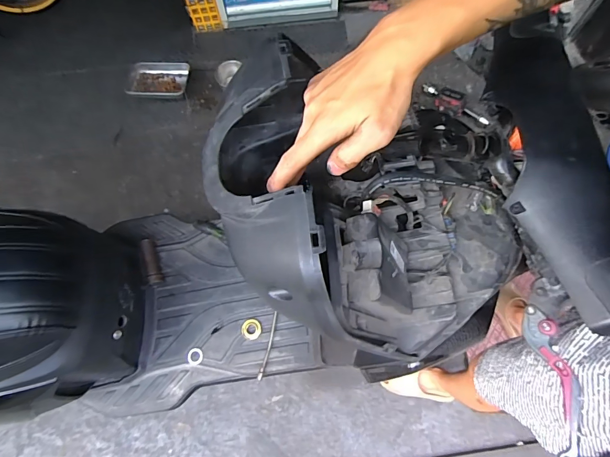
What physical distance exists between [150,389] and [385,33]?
2.952ft

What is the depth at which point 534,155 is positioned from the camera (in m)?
0.381

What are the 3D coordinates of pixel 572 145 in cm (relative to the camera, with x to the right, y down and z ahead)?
(27.7, -8.6, 37.4)

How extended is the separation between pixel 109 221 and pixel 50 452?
813mm

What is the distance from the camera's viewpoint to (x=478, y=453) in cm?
100.2

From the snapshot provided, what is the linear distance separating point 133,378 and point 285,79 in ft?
2.771

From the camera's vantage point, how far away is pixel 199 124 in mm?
1467

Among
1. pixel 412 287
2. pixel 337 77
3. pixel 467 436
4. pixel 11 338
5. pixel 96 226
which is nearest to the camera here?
pixel 337 77

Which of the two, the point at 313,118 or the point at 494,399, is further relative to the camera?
the point at 494,399

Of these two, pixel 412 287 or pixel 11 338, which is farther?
pixel 11 338

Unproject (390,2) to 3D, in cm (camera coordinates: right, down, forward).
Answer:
(38.4, -101.2, 161.3)

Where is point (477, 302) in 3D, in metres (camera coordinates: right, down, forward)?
(0.205, 0.087, 0.428)

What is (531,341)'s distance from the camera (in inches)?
15.38

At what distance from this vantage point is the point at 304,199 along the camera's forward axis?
0.276 metres

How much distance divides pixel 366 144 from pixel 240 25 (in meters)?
1.535

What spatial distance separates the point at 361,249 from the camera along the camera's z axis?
13.55 inches

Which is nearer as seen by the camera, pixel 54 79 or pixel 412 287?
pixel 412 287

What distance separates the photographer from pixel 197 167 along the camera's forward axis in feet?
4.576

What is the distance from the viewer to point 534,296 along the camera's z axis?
40.1cm

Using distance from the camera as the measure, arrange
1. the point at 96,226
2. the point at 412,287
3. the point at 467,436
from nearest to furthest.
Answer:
the point at 412,287 → the point at 467,436 → the point at 96,226

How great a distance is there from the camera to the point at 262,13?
153.1 cm

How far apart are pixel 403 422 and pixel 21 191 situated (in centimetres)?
159.4

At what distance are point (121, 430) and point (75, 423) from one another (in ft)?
0.556
